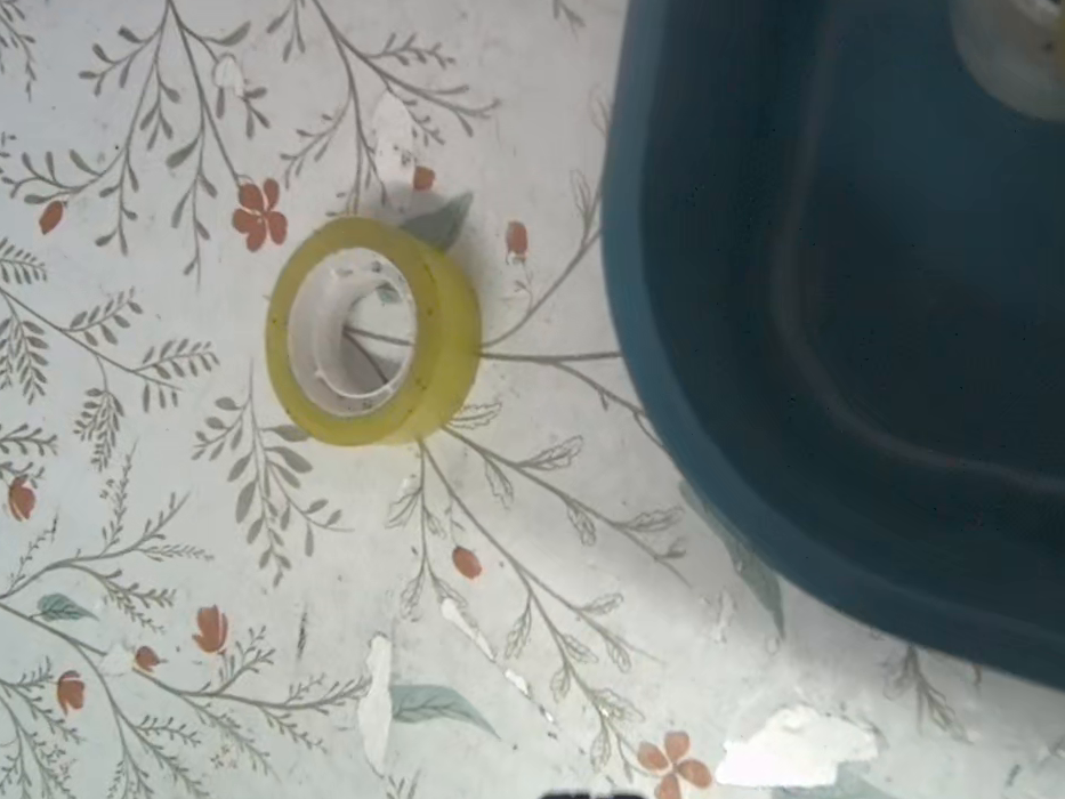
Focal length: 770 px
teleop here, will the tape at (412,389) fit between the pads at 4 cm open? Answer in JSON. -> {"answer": false}
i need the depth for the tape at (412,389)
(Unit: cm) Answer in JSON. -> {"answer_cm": 16.8}
